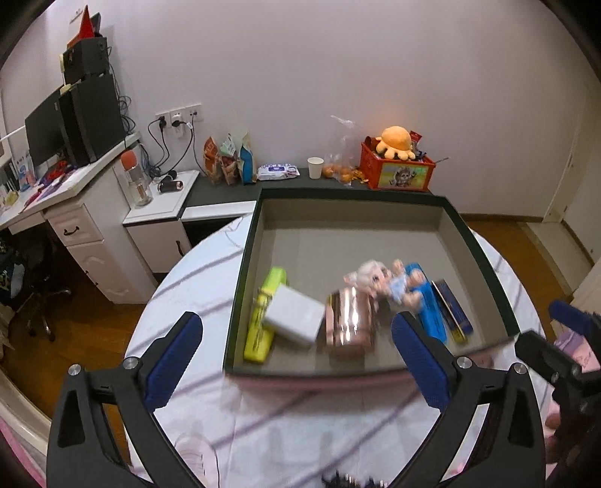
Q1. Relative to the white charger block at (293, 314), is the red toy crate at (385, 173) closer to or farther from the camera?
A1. farther

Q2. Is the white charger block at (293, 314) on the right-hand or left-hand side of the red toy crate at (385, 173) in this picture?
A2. left

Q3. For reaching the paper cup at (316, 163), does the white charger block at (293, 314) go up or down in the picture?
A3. up

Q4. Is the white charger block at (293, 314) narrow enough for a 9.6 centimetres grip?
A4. yes

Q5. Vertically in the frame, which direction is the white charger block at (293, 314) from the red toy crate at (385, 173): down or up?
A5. down

